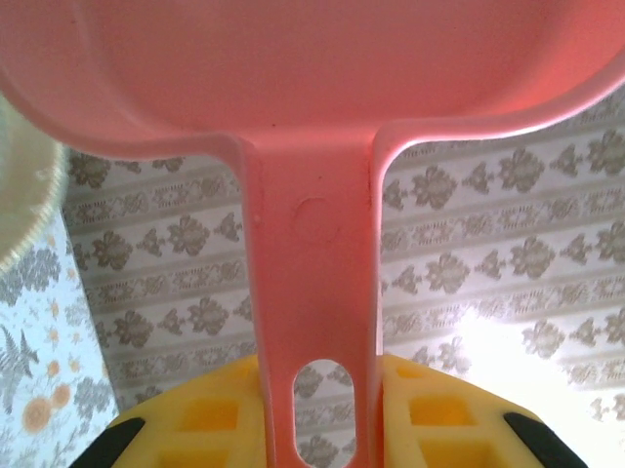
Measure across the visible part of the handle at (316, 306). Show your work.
Physical size ≈ 2.3 cm
Edges: (253, 306), (378, 306)
Size in the image = 378 - 253 = 125 px
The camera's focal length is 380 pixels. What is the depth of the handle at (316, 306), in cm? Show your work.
Distance from the camera = focal length × physical size / size in the image = 380 × 2.3 / 125 = 7.0 cm
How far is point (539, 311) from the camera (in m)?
0.615
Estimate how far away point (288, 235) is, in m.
0.069
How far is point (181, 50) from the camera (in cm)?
9.5
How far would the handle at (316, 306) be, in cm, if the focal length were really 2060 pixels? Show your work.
Distance from the camera = focal length × physical size / size in the image = 2060 × 2.3 / 125 = 37.9 cm
